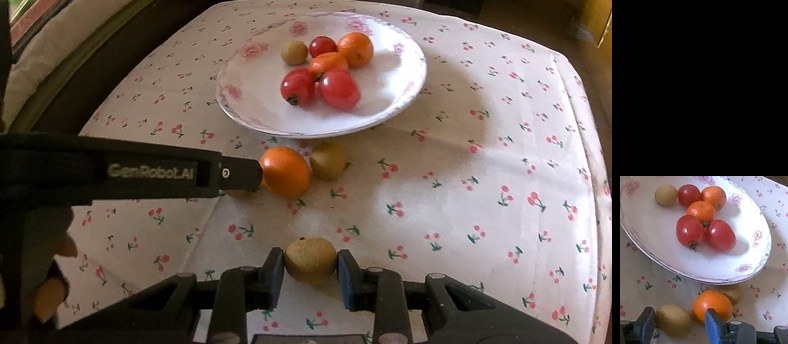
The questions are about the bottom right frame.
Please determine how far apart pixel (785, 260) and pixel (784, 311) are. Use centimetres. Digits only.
8.4
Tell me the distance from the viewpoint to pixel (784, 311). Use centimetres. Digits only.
24.8
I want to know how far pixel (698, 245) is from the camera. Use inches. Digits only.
9.3
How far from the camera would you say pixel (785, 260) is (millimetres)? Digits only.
299
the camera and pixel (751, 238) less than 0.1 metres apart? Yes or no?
No
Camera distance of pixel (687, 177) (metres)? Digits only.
0.280
